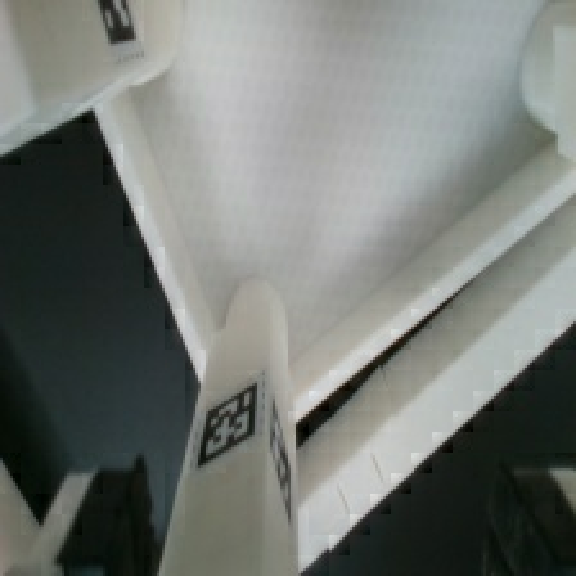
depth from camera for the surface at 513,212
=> 0.195 meters
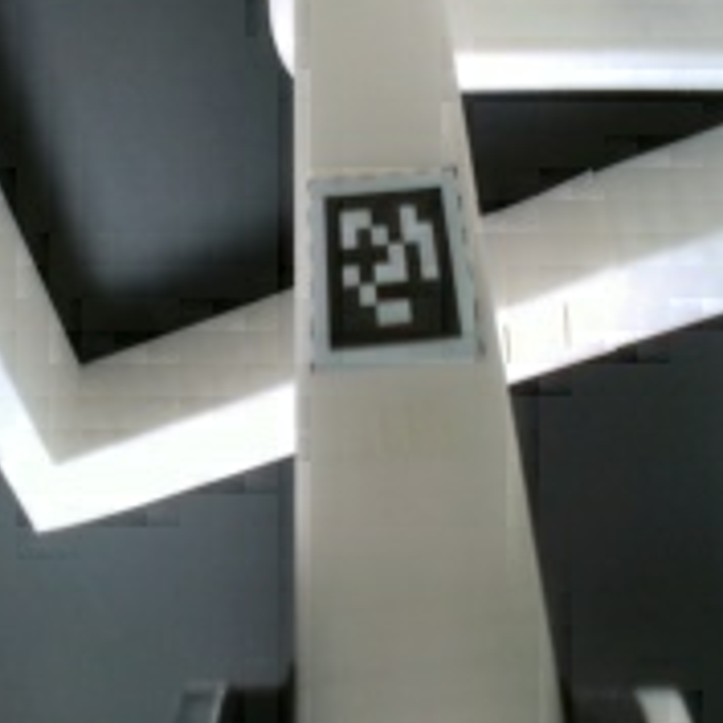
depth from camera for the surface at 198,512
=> 0.307 meters
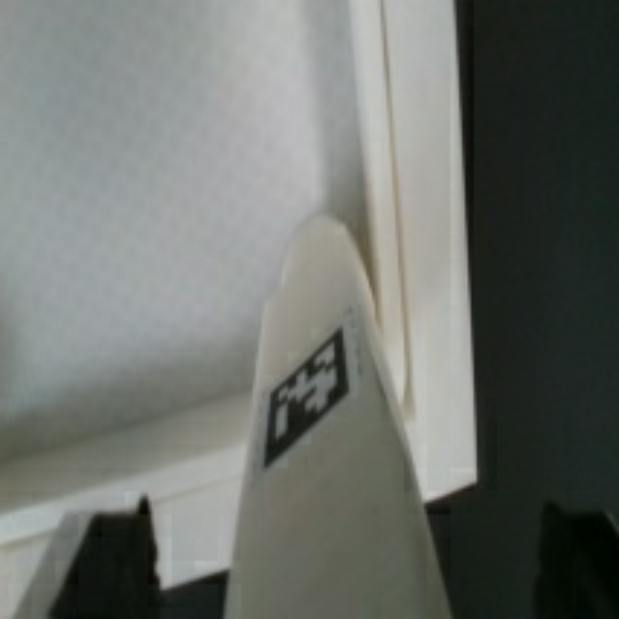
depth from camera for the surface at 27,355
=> 0.185 meters
